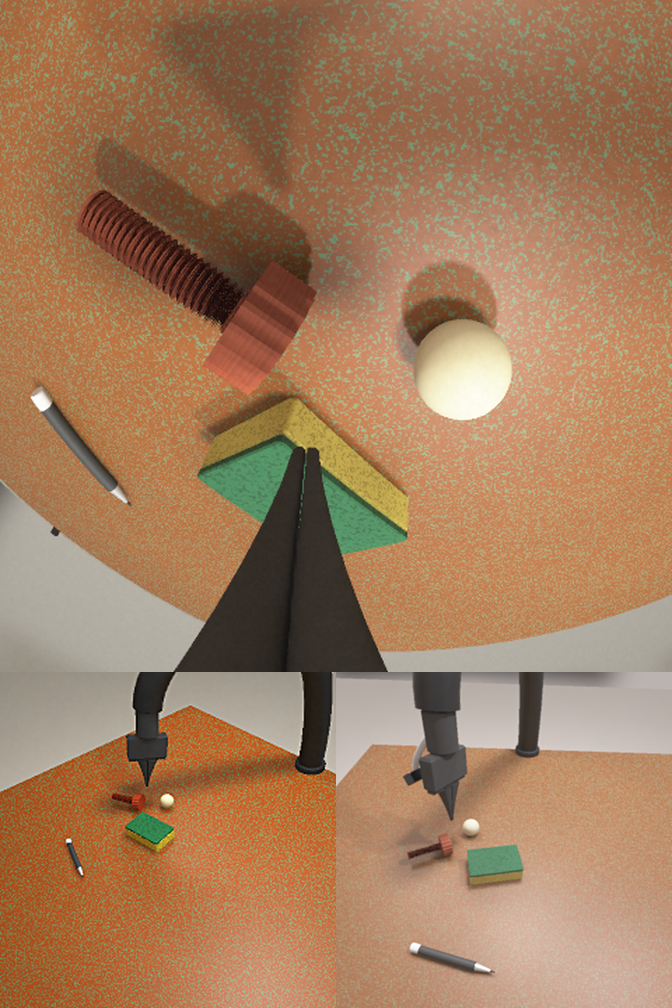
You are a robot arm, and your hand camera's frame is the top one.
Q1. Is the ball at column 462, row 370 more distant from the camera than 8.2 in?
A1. no

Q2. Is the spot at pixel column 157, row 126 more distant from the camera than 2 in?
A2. yes

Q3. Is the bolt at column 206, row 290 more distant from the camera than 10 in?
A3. no

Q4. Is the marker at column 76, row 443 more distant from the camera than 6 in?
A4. yes

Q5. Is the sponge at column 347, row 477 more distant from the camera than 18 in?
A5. no

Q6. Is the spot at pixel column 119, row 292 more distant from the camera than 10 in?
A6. no

